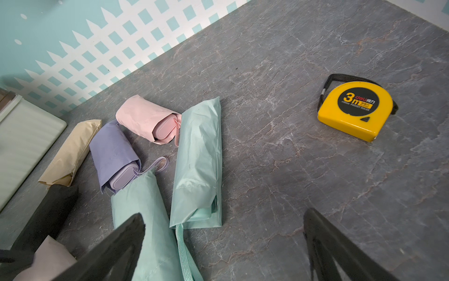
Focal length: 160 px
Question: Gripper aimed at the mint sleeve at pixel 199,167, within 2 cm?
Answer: No.

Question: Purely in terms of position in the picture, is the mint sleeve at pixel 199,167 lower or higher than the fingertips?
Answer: Higher.

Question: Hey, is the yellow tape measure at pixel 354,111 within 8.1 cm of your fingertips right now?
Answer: No.

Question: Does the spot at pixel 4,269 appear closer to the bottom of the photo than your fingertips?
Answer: Yes.

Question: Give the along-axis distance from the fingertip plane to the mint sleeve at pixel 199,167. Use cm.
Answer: 9.7

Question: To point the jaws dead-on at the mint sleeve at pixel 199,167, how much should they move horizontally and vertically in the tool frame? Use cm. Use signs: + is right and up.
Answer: [-2.9, -3.3]

